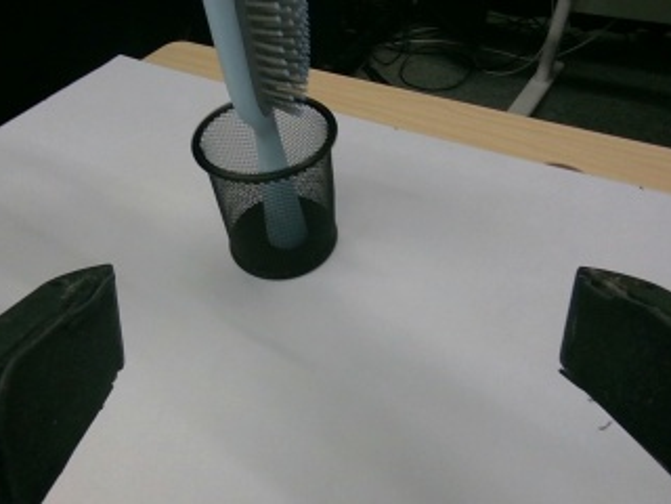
The depth at pixel 456,72 is 172 centimetres.
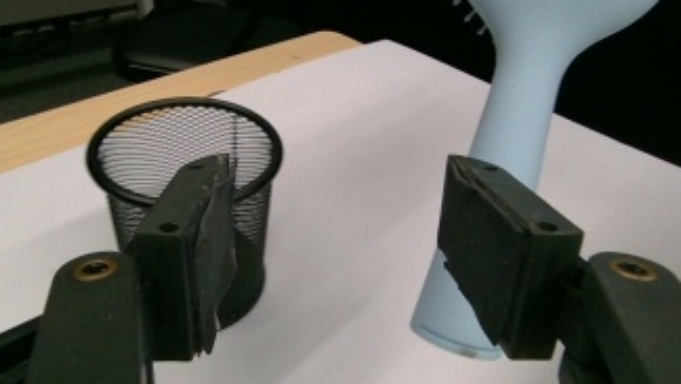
The depth at pixel 45,275 is 26 centimetres.
